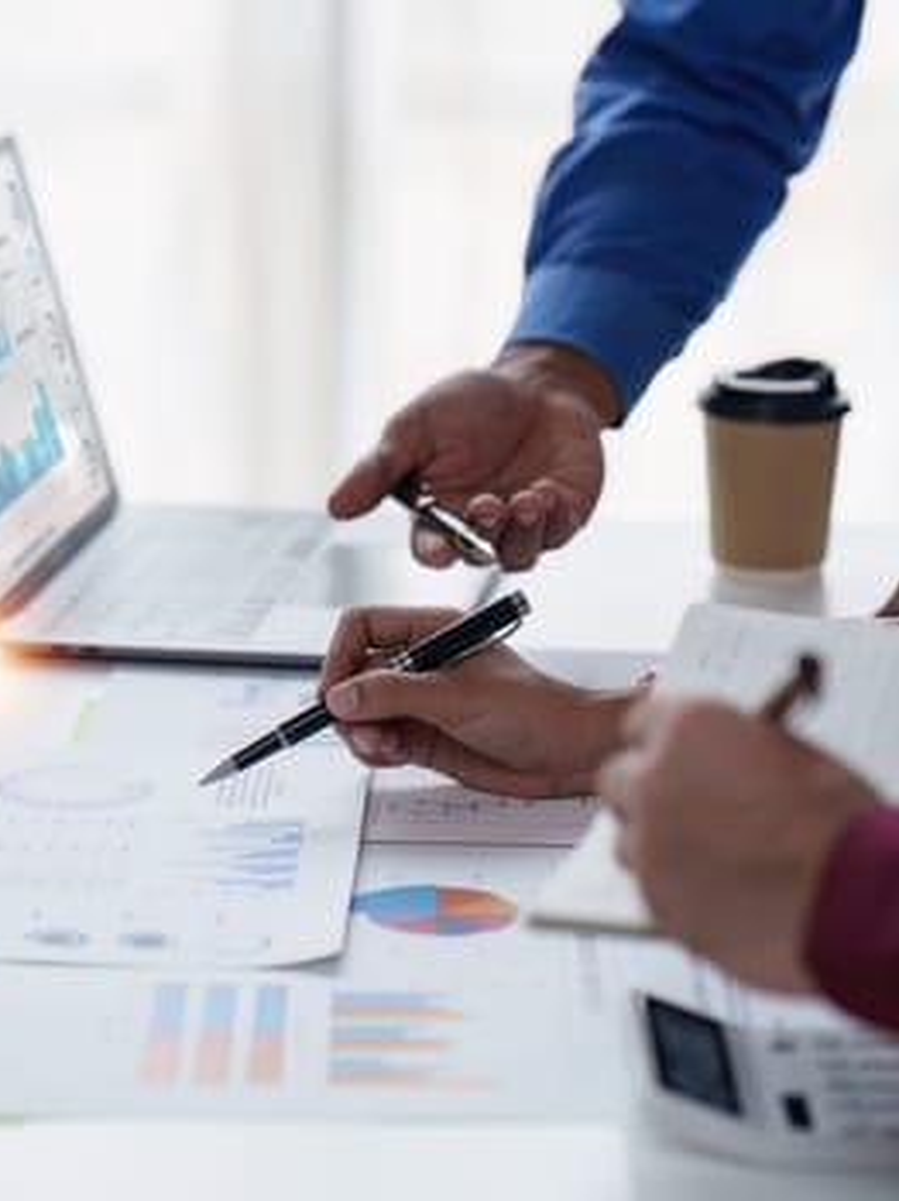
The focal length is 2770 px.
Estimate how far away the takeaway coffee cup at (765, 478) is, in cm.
169.8
